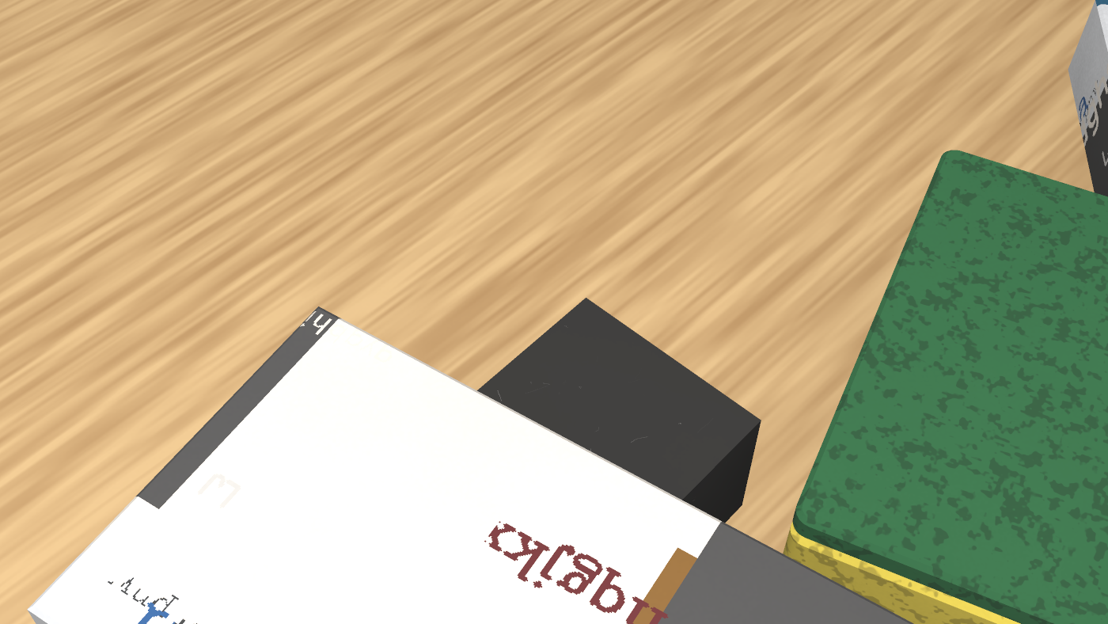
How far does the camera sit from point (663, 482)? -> About 25.9 cm
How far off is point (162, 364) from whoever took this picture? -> About 31.4 cm
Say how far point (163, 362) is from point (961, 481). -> About 17.6 cm
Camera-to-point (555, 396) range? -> About 27.1 cm
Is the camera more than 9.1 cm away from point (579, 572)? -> Yes
